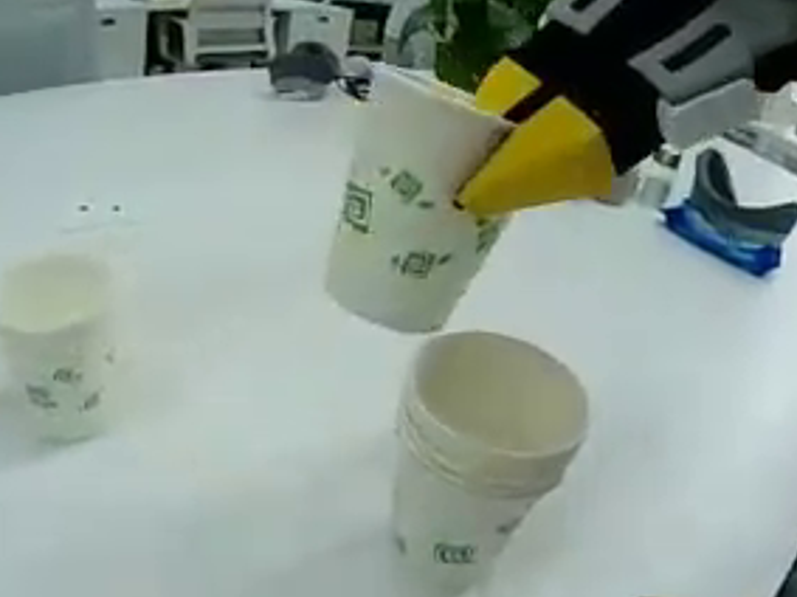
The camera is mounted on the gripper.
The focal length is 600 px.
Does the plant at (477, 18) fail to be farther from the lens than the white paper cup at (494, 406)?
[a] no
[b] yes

a

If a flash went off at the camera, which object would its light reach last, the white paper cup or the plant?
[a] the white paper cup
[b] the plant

b

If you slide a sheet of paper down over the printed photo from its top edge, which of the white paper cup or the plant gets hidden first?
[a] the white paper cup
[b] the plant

b

